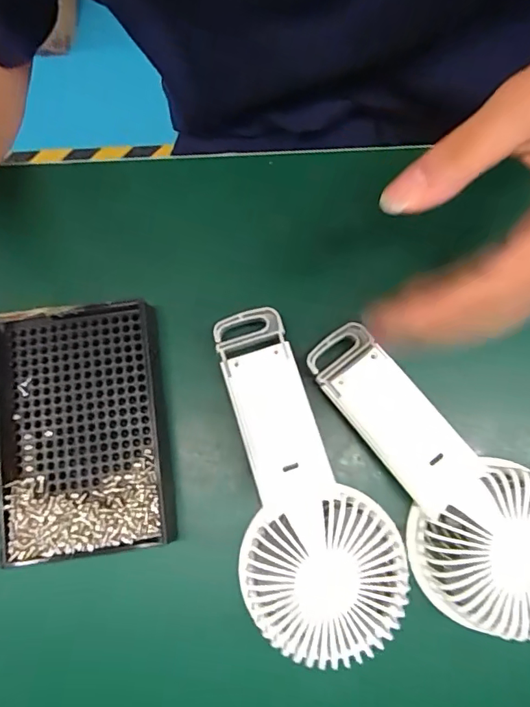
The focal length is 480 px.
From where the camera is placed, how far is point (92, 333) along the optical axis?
11.29 inches

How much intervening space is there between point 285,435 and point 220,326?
2.83 inches

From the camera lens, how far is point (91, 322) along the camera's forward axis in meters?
0.288

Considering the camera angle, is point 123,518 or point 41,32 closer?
point 123,518

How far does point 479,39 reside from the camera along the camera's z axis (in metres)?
0.270

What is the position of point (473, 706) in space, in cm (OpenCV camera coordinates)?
(16.1, 27.3, 35.9)

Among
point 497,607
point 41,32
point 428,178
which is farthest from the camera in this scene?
point 41,32

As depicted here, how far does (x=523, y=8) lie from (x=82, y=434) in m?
0.323

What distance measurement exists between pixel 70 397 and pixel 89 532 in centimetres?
7.6

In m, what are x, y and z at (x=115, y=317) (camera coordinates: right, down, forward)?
(-0.088, -0.021, 0.288)

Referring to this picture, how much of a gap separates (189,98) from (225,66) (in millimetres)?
39

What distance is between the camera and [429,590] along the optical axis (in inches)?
10.00

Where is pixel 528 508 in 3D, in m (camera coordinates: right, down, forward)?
(0.128, 0.076, 0.228)

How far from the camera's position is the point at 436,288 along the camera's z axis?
7.81 inches

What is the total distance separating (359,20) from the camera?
0.905 ft

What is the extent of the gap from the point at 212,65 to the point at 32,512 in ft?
0.955

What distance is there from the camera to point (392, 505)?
26.8 cm

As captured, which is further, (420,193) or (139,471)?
(139,471)

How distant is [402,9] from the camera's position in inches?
10.41

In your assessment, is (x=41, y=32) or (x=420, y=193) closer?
(x=420, y=193)

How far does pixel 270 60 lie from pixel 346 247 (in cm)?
12.9

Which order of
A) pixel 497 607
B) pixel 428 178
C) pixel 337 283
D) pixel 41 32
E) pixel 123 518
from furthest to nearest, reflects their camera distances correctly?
pixel 41 32 → pixel 337 283 → pixel 123 518 → pixel 497 607 → pixel 428 178

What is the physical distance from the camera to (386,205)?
192mm
